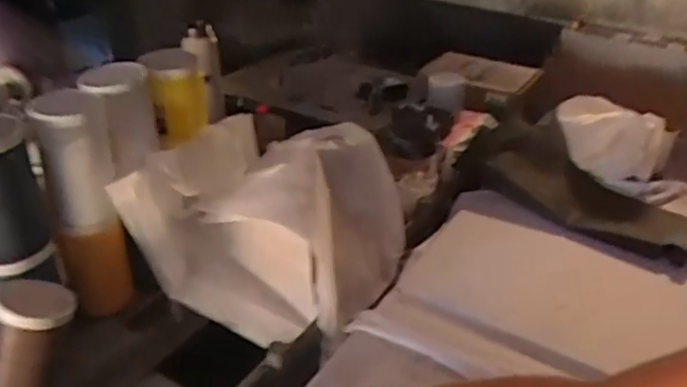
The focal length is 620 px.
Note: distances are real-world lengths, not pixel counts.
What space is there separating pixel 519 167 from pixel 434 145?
179 millimetres

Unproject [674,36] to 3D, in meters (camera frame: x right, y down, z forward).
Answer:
(0.964, -0.459, 1.823)

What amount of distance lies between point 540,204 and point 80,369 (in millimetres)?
861

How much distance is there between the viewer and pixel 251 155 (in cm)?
105.7

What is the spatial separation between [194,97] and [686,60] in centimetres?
142.6

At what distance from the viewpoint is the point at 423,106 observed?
4.521 feet

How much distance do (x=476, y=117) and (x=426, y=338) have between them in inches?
26.71

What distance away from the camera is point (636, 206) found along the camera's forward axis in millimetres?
1257

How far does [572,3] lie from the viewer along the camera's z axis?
2262 mm

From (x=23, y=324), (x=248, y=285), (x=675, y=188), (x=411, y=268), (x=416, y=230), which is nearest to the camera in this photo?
(x=23, y=324)

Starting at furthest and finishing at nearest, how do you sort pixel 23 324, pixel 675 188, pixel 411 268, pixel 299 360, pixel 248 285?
pixel 675 188, pixel 411 268, pixel 248 285, pixel 299 360, pixel 23 324

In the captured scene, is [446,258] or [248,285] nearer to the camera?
[248,285]

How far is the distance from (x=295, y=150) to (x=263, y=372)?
37.0 cm

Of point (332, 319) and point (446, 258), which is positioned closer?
point (332, 319)

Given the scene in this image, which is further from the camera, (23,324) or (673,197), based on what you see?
(673,197)

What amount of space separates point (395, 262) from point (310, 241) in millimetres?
269

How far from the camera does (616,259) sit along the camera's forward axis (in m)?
1.101

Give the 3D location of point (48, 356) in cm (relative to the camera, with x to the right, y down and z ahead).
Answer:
(-37.8, 21.0, 79.1)

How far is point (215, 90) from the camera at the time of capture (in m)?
1.587

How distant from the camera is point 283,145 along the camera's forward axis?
1072 millimetres

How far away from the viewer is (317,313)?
3.040 feet

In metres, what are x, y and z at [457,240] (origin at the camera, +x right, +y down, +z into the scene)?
(0.208, 0.086, 1.139)

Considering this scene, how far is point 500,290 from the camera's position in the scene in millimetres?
1070
